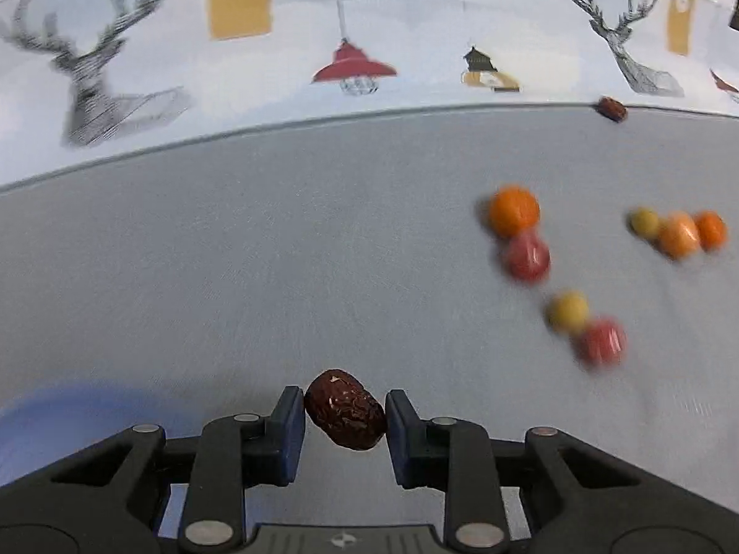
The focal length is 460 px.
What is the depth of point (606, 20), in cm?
45.2
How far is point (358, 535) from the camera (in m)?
0.060
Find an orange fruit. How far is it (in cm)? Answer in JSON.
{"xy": [514, 210], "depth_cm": 29.6}
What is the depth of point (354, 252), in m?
0.298
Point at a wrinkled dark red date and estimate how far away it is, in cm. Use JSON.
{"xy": [341, 408], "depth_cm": 13.8}
